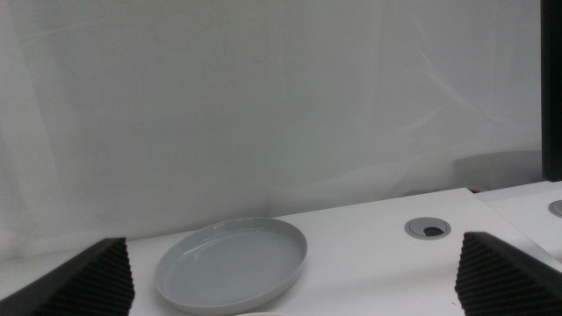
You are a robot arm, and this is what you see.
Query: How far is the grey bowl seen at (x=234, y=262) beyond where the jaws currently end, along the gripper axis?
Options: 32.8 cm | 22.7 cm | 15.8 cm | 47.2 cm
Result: 32.8 cm
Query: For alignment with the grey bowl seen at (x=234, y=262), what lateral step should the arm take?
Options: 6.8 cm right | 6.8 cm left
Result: 6.8 cm left
